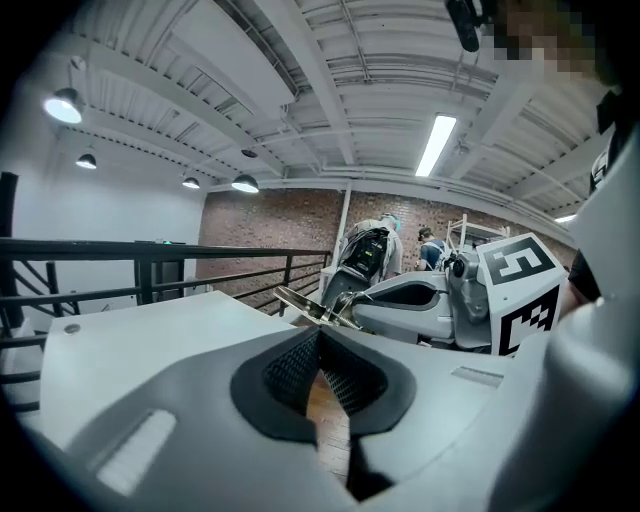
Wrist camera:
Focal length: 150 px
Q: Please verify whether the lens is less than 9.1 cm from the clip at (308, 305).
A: No
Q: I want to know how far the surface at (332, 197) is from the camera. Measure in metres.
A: Roughly 3.215 m
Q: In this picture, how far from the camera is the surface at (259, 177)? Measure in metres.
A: Roughly 4.023 m
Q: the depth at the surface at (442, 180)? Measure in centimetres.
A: Roughly 200.8 cm
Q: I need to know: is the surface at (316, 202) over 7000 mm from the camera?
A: No
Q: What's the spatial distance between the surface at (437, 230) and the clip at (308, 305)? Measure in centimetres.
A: Roughly 329.8 cm
